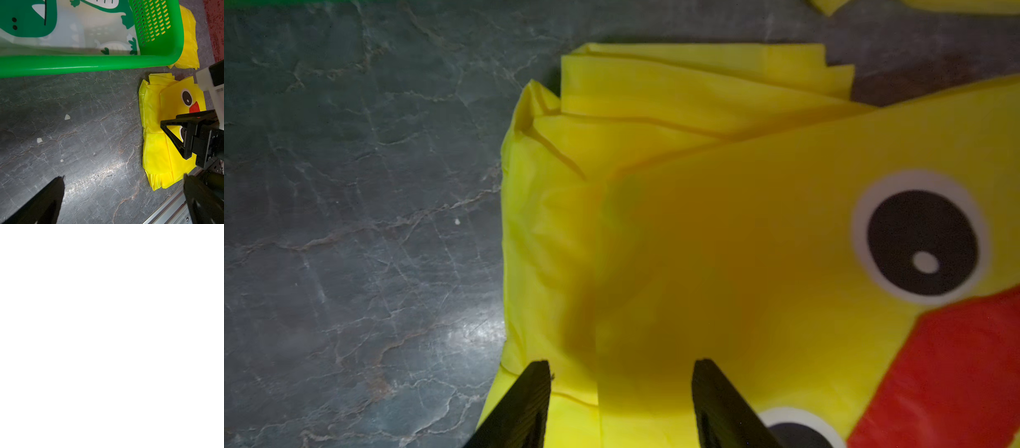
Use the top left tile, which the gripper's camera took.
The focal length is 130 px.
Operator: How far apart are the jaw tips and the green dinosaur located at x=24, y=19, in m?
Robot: The green dinosaur located at x=24, y=19 is 0.188 m away.
